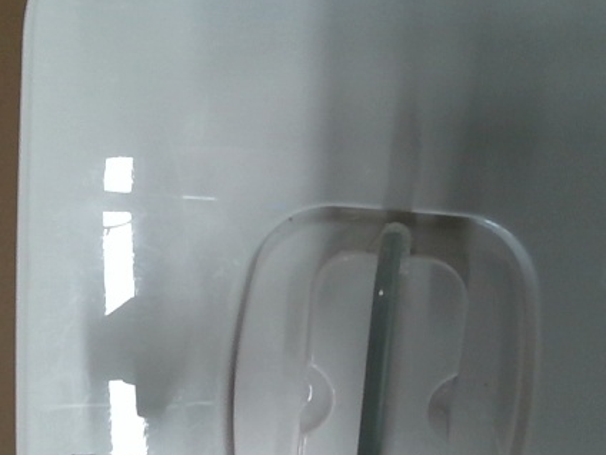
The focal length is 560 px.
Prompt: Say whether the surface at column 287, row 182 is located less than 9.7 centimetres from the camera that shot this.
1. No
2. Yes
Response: 1.

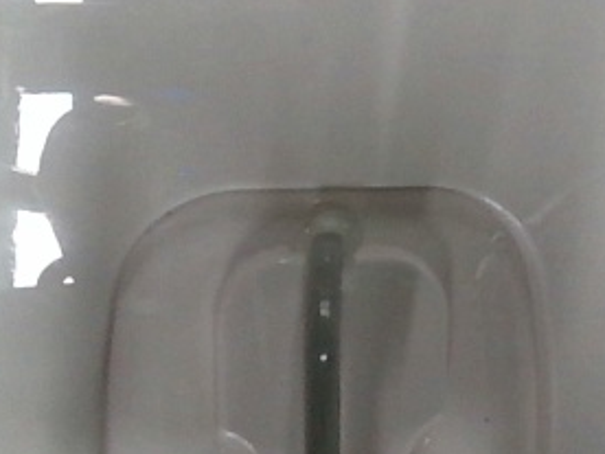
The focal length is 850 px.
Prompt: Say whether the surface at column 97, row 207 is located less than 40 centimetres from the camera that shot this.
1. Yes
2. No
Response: 1.

